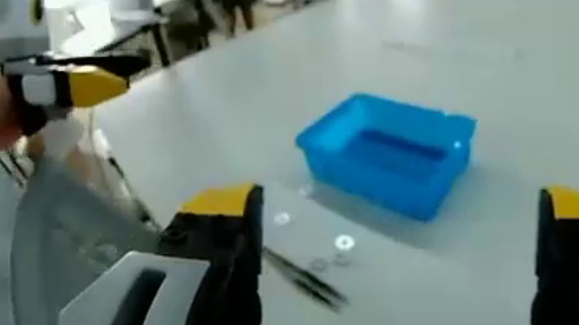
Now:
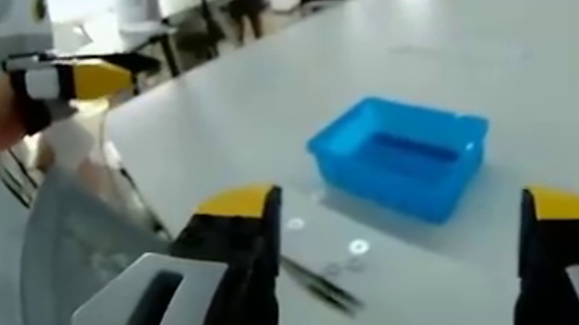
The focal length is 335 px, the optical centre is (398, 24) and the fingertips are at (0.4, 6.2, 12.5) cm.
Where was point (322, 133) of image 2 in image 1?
[311, 128]
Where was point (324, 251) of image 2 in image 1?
[310, 246]
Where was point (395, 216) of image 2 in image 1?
[382, 213]
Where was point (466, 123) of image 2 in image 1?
[453, 122]
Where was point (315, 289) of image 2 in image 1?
[302, 284]
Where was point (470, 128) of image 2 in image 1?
[458, 127]
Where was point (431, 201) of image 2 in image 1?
[418, 198]
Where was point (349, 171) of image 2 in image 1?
[337, 166]
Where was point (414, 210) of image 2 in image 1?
[401, 207]
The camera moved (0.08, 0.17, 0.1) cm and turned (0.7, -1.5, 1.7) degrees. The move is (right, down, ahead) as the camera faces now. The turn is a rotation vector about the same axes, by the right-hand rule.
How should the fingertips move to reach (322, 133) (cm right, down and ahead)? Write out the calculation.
Same point in image 1: (311, 128)
Lens distortion: small
Without the rotation = (311, 128) rotated by (-0.7, 1.5, -1.7) degrees = (323, 134)
Parallax in x = 323 - 322 = 1 px, too small to triangulate
Depth ≈ 36.4 cm
Right of the camera ≈ -8.7 cm
Down from the camera ≈ 12.5 cm
Offset = (right, down, depth) - fingertips = (-8.7, 12.5, 36.4) - (0.4, 6.2, 12.5) = (-9.1, 6.3, 23.9) cm
Between the fingers? no
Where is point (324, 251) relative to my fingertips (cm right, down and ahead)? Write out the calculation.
Same point in image 1: (310, 246)
Lens distortion: too large to triangulate
Depth ≈ 25.6 cm
Right of the camera ≈ -6.9 cm
Down from the camera ≈ 21.2 cm
Offset = (right, down, depth) - fingertips = (-6.9, 21.2, 25.6) - (0.4, 6.2, 12.5) = (-7.3, 15.0, 13.1) cm
Between the fingers? no
